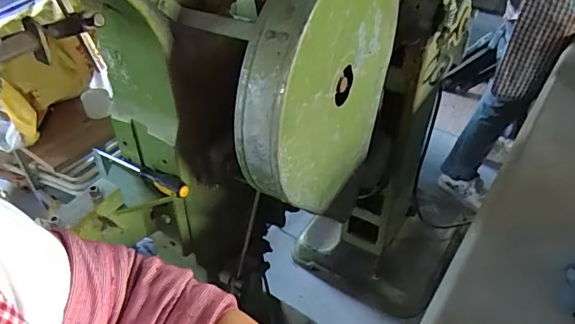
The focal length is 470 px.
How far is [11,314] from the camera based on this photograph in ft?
0.697

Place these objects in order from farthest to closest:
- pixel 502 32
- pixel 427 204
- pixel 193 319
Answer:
pixel 502 32
pixel 427 204
pixel 193 319

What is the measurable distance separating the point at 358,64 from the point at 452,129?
62.55 inches

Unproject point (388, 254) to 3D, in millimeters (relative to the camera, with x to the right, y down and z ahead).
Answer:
(361, 332, 1703)

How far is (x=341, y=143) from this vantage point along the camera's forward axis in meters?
0.870

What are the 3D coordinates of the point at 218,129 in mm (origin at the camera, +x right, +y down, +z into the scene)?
(-120, -56, 808)

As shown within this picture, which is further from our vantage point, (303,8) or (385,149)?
(385,149)

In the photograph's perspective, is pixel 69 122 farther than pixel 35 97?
Yes

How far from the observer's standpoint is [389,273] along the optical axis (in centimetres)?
166.7

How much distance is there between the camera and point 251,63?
2.055ft

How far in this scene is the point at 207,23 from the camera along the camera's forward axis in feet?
2.186

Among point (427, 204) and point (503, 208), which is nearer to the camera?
point (503, 208)

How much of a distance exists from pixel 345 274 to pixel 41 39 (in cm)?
129.7

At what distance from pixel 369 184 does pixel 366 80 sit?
424 millimetres

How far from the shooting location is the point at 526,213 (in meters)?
0.882

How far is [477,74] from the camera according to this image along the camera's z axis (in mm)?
2507

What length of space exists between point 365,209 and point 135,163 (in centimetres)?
85.3

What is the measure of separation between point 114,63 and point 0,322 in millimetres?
616

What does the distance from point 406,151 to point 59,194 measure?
960 millimetres

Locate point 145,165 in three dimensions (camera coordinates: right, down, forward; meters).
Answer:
(-0.260, 0.007, 0.839)

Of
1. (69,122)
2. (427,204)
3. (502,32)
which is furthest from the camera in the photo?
(502,32)

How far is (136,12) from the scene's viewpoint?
63.2 cm

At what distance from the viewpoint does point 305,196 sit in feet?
2.633
